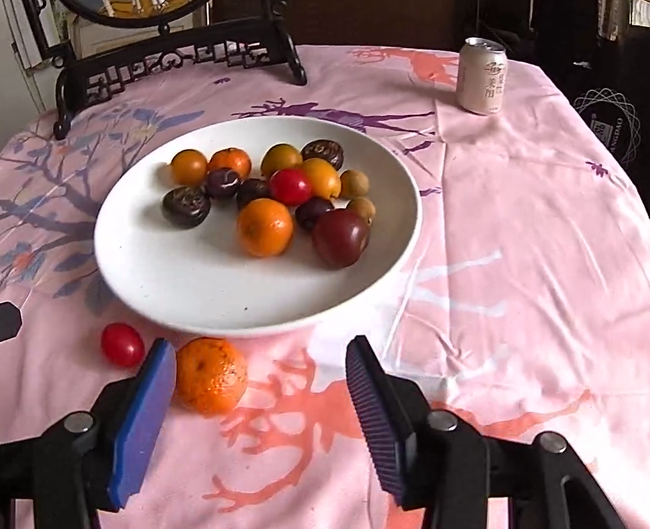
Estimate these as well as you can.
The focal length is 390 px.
The distance from the camera to the point at (73,52) is 44.7 cm.
Between the point at (587,130) and the point at (212,390), the distance is 53.0 cm.
The depth of the point at (47,124) is 50.0 cm.
Along the camera's viewing axis, the point at (587,130) is 42.0 cm out.
Of the point at (99,344) and the point at (148,212), the more distant from the viewpoint is the point at (148,212).
